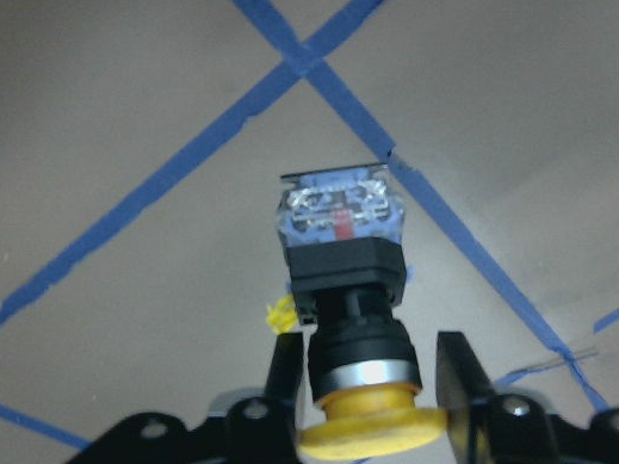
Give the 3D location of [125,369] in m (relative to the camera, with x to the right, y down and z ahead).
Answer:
(-0.084, 0.063, 0.260)

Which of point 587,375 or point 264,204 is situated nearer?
point 264,204

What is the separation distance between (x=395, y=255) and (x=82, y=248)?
14.5cm

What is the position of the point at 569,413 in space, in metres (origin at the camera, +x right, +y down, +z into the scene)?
(0.164, 0.114, 0.346)

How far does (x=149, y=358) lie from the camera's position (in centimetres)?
25.9

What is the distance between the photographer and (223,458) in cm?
9.8

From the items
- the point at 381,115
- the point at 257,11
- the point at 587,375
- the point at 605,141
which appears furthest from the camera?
the point at 587,375

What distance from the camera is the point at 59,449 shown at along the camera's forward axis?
28.0 centimetres

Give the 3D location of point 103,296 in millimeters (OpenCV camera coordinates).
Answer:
(-88, 28, 242)

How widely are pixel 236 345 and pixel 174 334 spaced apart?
1.15 inches

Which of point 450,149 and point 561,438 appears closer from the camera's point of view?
point 561,438

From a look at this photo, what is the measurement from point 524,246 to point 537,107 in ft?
0.234

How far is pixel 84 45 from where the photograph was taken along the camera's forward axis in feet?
0.658

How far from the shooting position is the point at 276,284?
0.253 metres

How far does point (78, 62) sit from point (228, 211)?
8.0cm

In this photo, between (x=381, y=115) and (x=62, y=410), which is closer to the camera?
(x=381, y=115)

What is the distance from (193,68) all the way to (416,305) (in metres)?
0.157

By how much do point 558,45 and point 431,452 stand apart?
0.241 m

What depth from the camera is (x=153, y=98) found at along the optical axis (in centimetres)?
21.3

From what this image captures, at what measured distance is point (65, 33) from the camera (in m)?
0.198

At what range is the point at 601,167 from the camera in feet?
0.867

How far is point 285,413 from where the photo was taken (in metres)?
0.116

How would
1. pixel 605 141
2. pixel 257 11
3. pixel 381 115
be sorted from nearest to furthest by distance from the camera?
1. pixel 257 11
2. pixel 381 115
3. pixel 605 141
